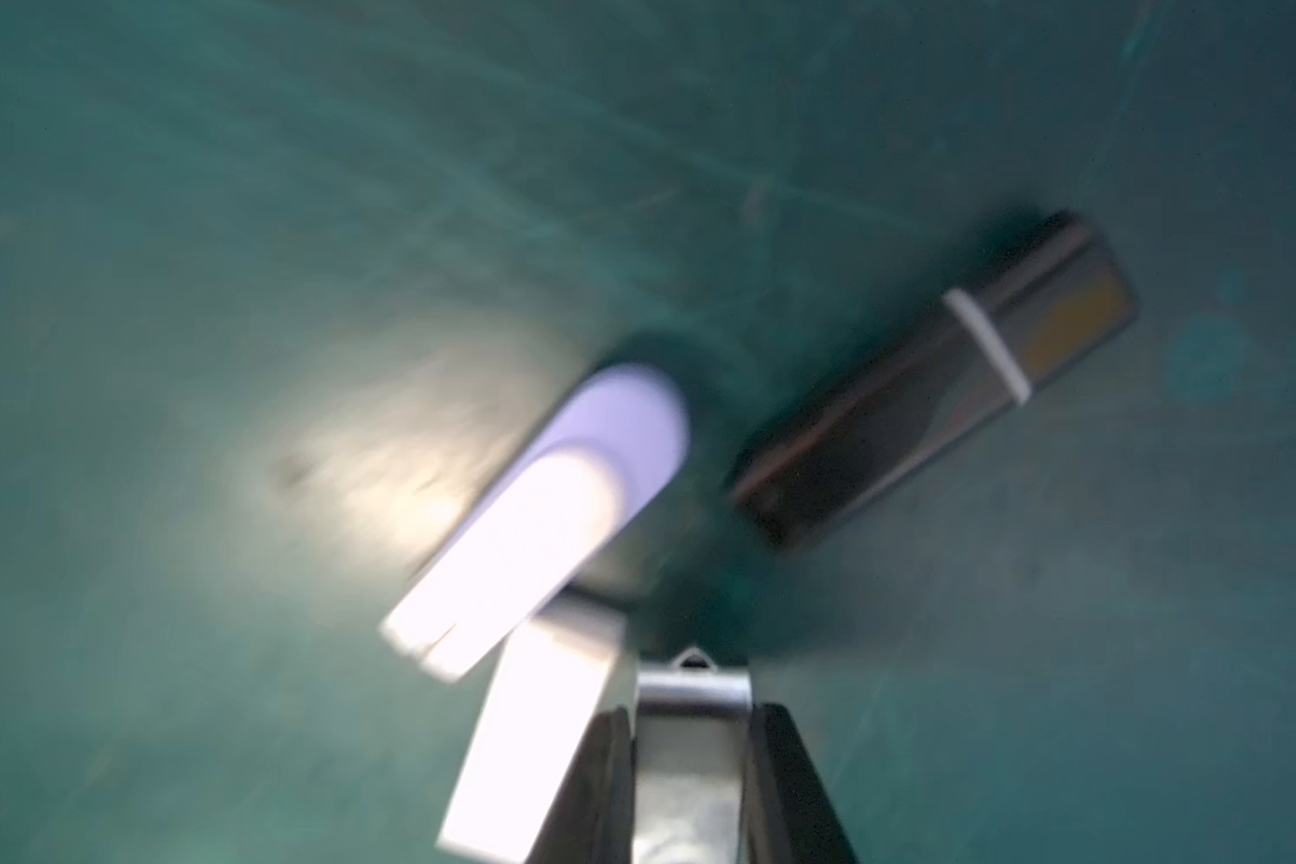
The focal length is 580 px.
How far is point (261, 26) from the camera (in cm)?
7.8
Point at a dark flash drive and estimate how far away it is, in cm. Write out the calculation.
Pixel: (966, 367)
Edge pixels: (894, 341), (966, 434)
Span in pixels = √((966 - 894)² + (434 - 341)²) = 118 px
Physical span ≈ 1.6 cm
Depth = focal length · physical span / span in pixels = 580 · 1.6 / 118 = 7.9 cm
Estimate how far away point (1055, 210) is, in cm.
8.0
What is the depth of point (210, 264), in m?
0.09
